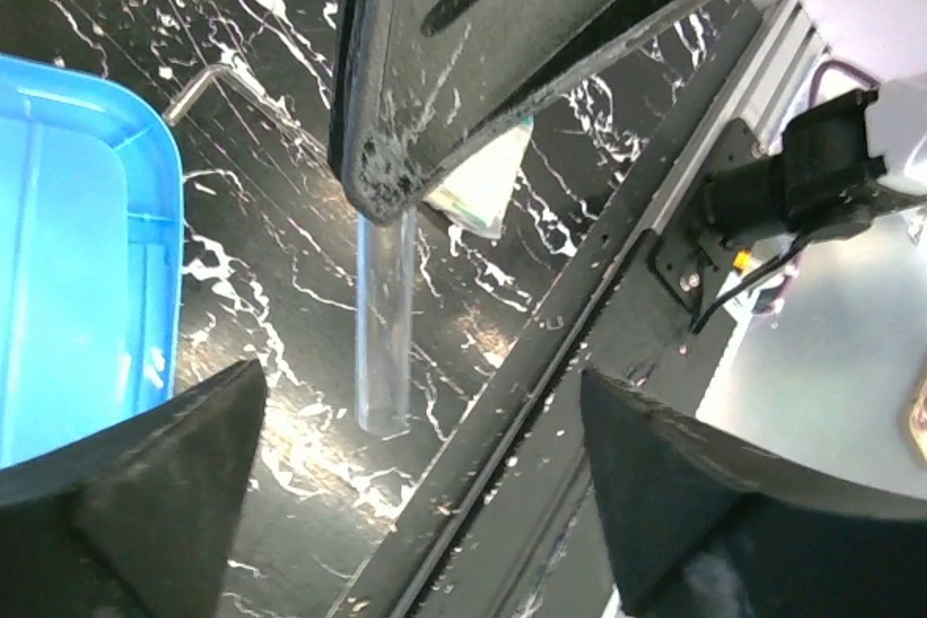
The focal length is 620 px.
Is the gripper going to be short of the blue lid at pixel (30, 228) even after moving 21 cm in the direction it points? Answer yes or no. no
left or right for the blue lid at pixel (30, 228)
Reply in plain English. For alignment with the blue lid at pixel (30, 228), the direction of travel is left.
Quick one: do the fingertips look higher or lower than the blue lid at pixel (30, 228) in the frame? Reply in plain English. The fingertips are lower in the frame.
